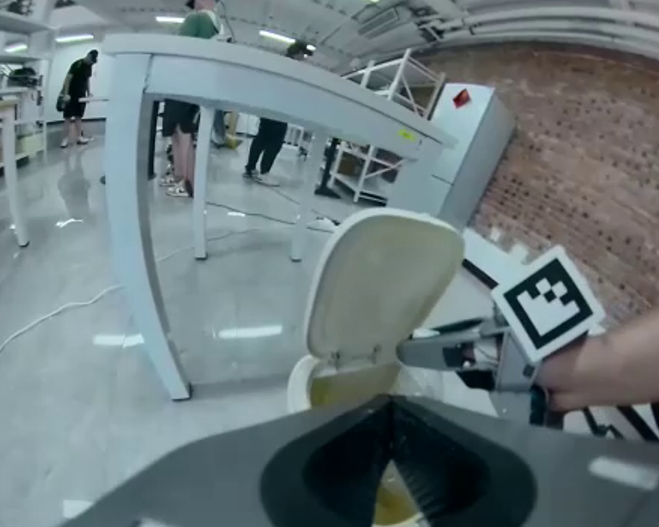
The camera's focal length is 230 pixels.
Operator: Is pixel column 215, row 318 farther from the camera than pixel column 482, row 332? Return JSON.
Robot: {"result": true}
Operator: how far pixel column 440, row 237 from pixel column 215, row 318
Report lengths in cm. A rough figure will do. Return JSON.
Robot: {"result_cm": 82}
Operator: At what distance from the camera does pixel column 283, row 182 appear? Report lengths in cm. A rough figure will do. Return JSON.
Robot: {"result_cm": 271}
Operator: Is pixel column 230, row 122 more remote from the camera than pixel column 440, row 237? Return JSON.
Robot: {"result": true}
Operator: Along the viewing direction, how far away is pixel column 429, row 231? Report lengths in cm. A rough figure will do. Return JSON.
Robot: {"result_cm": 21}
Operator: what is distance of pixel column 379, row 368 to the camera
Report lengths in cm. A rough figure will do. Return JSON.
Robot: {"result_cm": 33}
